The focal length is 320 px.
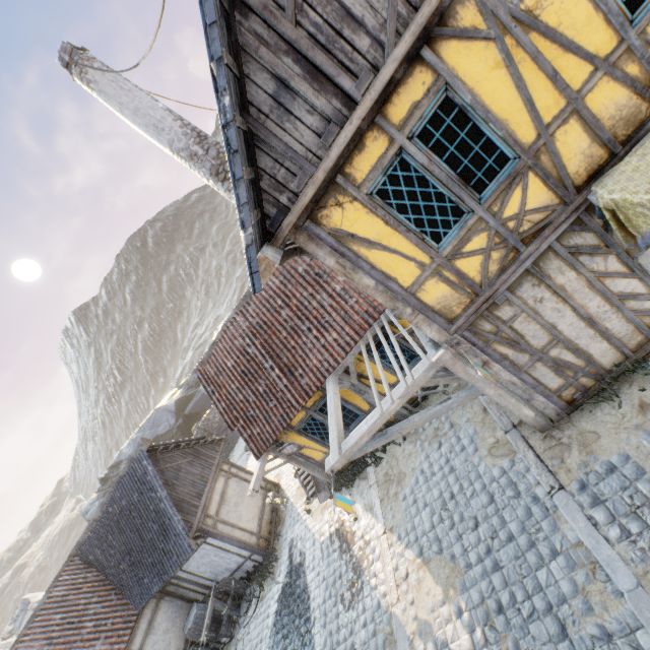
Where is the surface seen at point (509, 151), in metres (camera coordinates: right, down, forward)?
(2.30, -2.16, 4.05)

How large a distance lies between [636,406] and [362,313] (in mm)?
5218

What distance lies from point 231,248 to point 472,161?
76.3 m

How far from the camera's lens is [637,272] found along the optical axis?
4.77 metres

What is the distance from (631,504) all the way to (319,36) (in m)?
7.12

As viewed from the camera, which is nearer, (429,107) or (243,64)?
(243,64)

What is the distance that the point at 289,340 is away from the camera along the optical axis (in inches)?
373

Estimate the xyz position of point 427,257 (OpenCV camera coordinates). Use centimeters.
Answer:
(144, -95, 459)

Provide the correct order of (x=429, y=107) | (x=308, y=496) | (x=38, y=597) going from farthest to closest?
(x=38, y=597) > (x=308, y=496) > (x=429, y=107)

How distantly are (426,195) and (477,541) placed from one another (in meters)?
6.21

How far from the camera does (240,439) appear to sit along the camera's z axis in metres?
25.0

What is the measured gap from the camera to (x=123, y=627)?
11.3 metres

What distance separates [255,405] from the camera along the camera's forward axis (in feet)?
32.5

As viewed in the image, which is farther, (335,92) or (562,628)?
(562,628)

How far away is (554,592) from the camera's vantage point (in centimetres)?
477

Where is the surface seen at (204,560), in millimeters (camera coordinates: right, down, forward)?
(-4447, 8687, 12008)

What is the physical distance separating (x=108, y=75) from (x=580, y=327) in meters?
11.1

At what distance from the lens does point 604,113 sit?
3902 mm

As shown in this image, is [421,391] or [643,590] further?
[421,391]

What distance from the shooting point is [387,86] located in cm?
369

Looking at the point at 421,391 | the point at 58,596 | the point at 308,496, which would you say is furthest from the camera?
the point at 58,596

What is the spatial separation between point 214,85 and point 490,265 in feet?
13.1

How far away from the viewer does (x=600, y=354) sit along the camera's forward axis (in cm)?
541
